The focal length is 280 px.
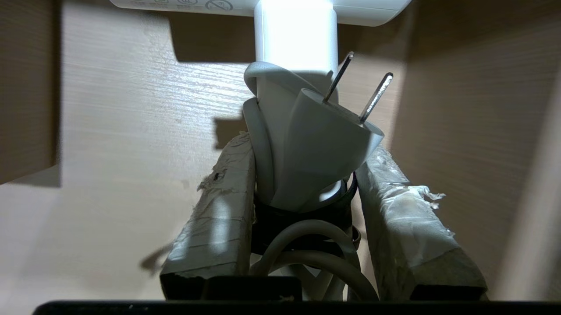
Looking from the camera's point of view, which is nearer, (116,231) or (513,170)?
(513,170)

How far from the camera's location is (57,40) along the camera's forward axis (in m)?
0.174

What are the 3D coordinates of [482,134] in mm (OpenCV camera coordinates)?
(97, -12, 133)

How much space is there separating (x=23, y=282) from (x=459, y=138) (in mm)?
289

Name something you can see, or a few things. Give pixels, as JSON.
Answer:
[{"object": "plug", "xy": [324, 144]}]

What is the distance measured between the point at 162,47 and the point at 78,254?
0.154 meters

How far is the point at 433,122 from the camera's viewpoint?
0.544ft

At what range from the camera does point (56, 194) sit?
0.184 meters

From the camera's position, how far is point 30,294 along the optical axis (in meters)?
0.192

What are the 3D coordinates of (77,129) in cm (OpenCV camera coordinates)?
(-13.3, -1.9, 18.2)

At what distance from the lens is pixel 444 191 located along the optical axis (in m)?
0.154

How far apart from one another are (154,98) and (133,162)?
0.046 m

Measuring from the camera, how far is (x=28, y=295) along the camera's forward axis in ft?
0.629

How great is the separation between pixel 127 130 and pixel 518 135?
0.214m

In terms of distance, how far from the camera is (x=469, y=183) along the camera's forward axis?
0.454 feet

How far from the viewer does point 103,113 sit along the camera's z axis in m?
0.182

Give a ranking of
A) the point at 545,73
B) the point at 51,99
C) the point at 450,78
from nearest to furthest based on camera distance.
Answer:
1. the point at 545,73
2. the point at 450,78
3. the point at 51,99

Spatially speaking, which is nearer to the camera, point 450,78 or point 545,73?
point 545,73
